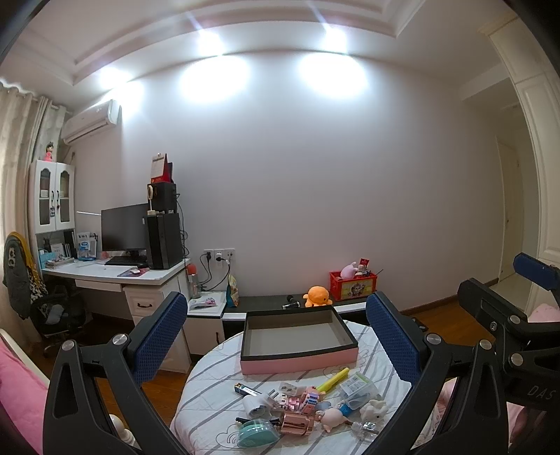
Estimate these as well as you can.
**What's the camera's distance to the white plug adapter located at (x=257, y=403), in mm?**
Approximately 292 mm.

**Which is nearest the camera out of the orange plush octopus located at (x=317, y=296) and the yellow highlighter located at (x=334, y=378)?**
The yellow highlighter is the nearer one.

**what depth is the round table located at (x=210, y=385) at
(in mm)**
It's about 374 mm away.

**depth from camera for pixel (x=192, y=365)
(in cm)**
Around 126.5 cm.

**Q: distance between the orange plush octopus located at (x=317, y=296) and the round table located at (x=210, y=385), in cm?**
It comes to 109.6 cm.

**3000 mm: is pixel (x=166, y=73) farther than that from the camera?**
nope

